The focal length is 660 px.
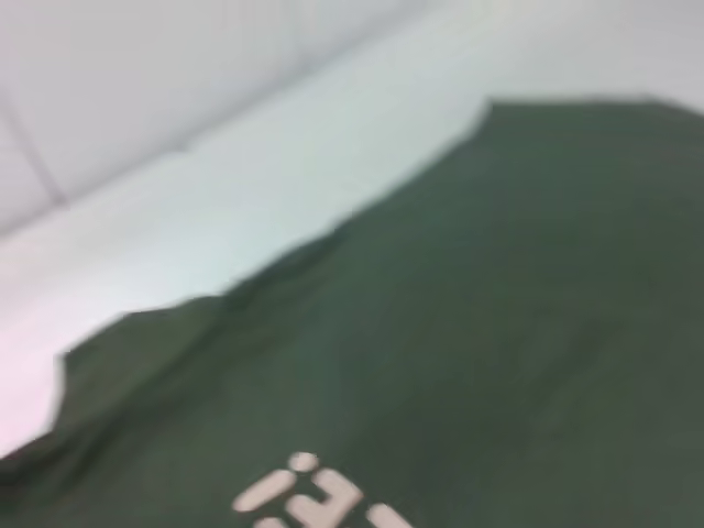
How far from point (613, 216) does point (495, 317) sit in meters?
0.14

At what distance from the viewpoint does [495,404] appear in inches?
15.34

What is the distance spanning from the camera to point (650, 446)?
34.7 centimetres

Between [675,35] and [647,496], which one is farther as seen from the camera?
[675,35]

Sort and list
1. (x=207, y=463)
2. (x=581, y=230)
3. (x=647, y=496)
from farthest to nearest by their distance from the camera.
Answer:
(x=581, y=230) → (x=207, y=463) → (x=647, y=496)

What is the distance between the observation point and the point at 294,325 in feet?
1.60

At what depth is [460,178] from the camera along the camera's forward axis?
596mm

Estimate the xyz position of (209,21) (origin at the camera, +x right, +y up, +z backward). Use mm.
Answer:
(-178, 293, -803)

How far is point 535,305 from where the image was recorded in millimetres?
449

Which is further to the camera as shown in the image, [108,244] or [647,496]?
[108,244]

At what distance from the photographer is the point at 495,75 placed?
2.455 feet

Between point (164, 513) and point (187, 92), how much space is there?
0.57 metres

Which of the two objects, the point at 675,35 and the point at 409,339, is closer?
the point at 409,339

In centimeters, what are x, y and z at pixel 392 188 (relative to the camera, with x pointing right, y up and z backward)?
(3.1, 7.1, -60.9)

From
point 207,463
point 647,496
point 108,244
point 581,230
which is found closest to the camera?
point 647,496

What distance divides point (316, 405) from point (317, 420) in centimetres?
1.3

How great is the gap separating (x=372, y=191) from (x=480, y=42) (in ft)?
1.09

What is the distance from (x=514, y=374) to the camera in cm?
40.4

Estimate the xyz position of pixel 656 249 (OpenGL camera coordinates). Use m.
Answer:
(0.207, 0.012, -0.467)

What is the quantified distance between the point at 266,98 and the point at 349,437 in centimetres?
56.7

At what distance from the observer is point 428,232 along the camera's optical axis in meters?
0.54

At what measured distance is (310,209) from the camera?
612 millimetres

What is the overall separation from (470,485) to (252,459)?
0.13 m
